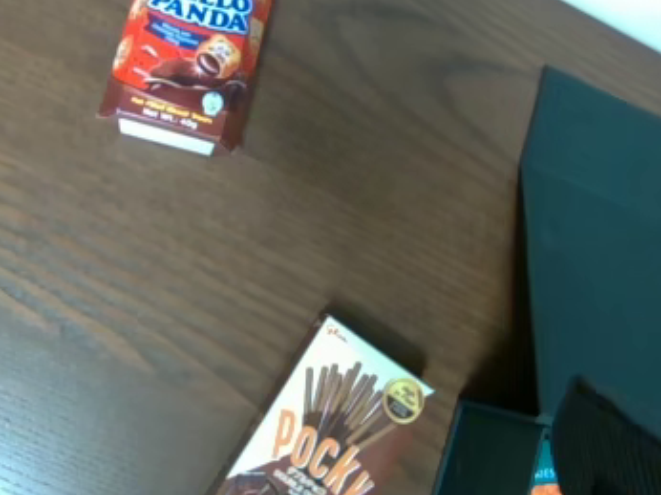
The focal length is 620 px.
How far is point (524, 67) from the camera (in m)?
0.440
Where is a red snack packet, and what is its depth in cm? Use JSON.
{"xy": [180, 85], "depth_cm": 34.3}
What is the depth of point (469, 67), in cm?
43.1
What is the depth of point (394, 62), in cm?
42.0
